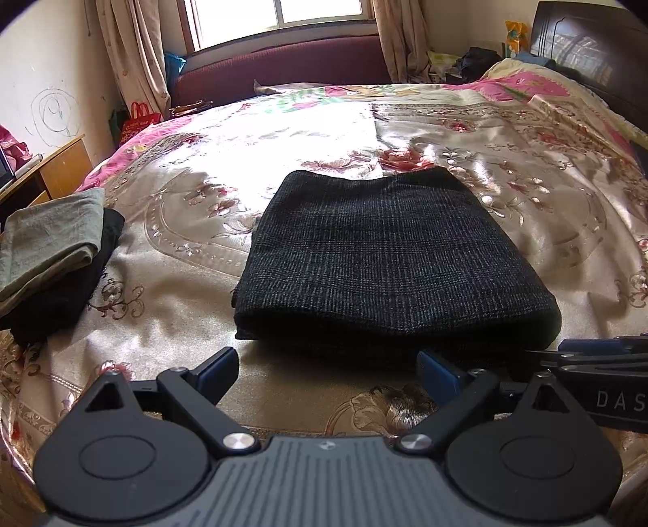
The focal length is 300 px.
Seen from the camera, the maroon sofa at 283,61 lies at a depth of 67.9 inches.
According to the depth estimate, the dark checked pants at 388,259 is 8.3 inches from the camera.
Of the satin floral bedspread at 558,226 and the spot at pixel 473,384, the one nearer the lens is the spot at pixel 473,384.
